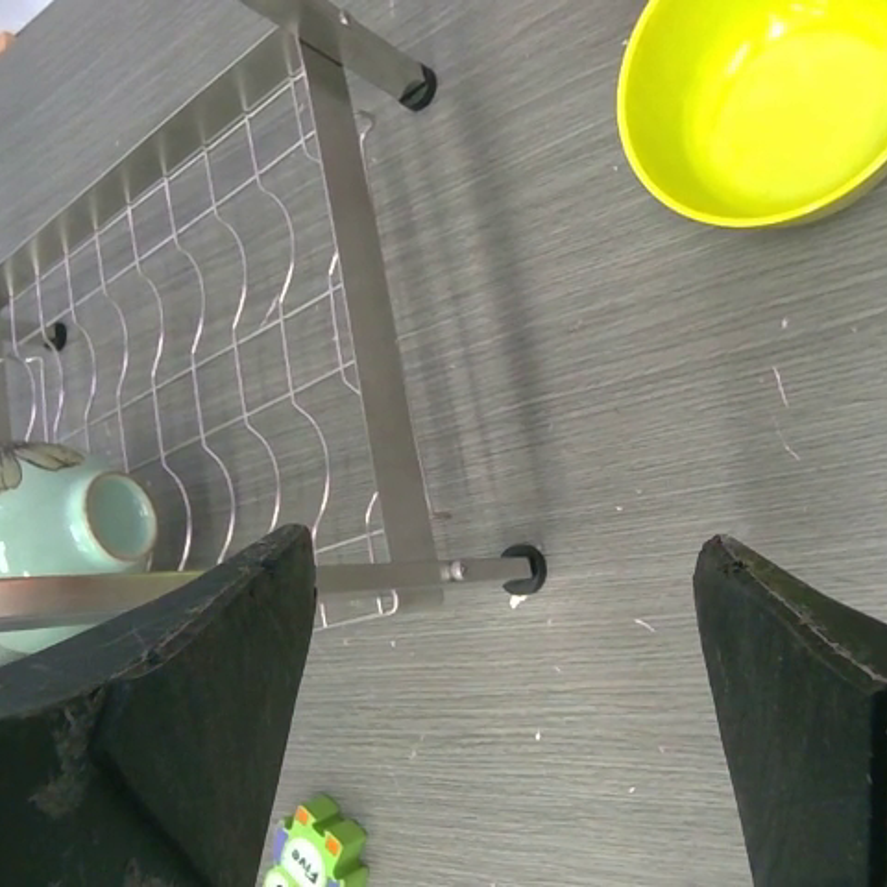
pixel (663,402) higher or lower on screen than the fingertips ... Higher.
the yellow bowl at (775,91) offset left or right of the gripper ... Right: 10.3 centimeters.
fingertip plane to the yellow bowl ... 22.4 centimeters.
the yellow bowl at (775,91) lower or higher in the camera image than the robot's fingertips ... Higher.
